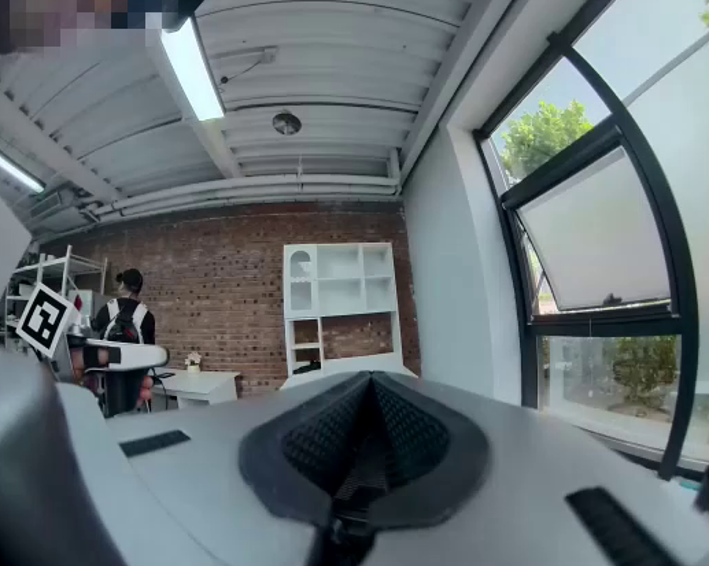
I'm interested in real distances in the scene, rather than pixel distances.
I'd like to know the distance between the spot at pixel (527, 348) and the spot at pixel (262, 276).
Around 234 cm
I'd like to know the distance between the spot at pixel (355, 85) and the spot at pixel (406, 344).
Around 242 cm
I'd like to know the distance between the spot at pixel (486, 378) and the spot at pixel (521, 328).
Around 39 cm
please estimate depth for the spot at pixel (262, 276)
Around 207 cm
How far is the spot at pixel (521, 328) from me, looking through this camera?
Around 105 cm
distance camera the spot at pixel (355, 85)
Around 118 cm
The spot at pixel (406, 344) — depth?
Around 212 cm
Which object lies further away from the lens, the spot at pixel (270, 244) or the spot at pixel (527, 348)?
The spot at pixel (270, 244)
